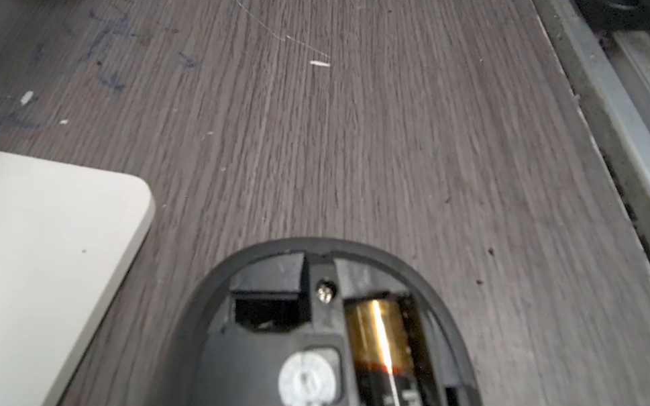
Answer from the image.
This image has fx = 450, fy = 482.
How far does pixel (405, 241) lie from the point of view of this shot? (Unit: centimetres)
around 13.5 cm
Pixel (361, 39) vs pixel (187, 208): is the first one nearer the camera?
no
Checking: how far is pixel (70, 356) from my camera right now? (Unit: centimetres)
around 10.5 cm
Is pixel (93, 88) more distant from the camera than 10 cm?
yes
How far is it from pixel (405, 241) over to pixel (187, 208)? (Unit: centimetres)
around 6.7 cm
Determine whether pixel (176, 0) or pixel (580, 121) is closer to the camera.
pixel (580, 121)
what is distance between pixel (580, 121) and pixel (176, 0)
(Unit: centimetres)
around 18.2 cm
